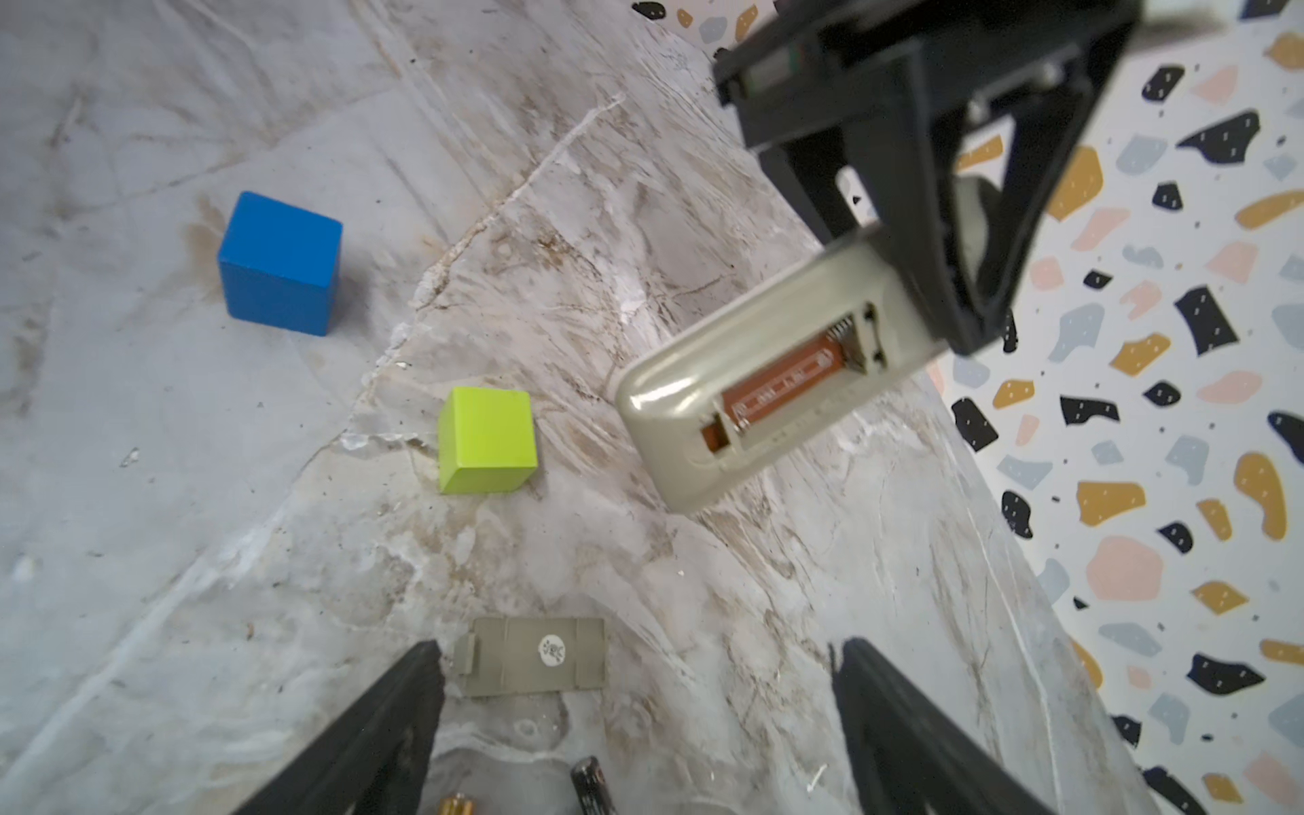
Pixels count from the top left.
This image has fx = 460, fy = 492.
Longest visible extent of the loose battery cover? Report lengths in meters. 0.060 m.
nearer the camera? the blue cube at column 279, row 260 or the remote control The remote control.
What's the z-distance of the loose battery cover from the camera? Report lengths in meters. 0.173 m.
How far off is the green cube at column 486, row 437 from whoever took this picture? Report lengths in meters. 0.167 m.
